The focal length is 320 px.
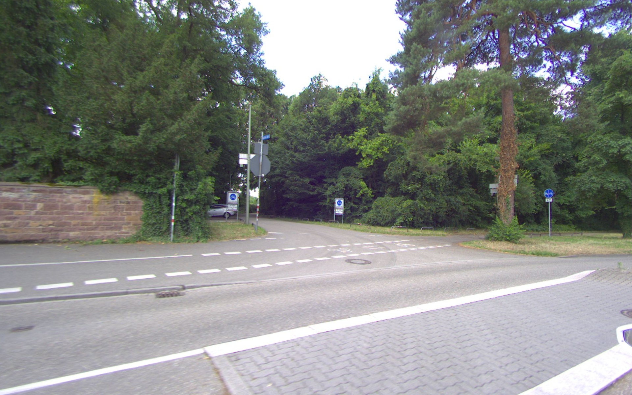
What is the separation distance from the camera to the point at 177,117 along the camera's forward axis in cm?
1163

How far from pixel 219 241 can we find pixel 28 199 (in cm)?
545

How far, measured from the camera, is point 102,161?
11.2 metres

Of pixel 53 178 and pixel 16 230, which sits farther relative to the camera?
pixel 53 178

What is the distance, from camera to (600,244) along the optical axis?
1520cm

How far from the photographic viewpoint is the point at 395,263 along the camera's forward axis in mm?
9149

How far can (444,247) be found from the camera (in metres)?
13.3

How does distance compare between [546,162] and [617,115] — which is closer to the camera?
[617,115]

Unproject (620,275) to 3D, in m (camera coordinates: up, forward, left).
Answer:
(-1.56, 6.98, -6.51)

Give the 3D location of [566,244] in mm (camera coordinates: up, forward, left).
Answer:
(-2032, 15430, -11795)

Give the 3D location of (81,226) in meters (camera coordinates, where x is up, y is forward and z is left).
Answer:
(-0.81, 10.06, 7.35)

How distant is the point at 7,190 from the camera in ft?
29.7

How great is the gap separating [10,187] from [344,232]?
1273 cm

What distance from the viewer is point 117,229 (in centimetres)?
1058

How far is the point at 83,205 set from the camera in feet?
33.1

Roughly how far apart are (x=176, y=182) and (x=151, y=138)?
171 centimetres

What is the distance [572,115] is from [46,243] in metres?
18.9

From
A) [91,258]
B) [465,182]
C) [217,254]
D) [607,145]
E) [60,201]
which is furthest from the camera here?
[465,182]

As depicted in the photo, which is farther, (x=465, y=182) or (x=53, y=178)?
(x=465, y=182)

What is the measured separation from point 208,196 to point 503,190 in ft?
45.9

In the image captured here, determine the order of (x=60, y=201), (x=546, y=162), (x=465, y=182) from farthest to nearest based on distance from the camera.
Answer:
1. (x=546, y=162)
2. (x=465, y=182)
3. (x=60, y=201)

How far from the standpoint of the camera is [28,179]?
10.1 meters

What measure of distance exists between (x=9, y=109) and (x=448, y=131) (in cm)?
1558
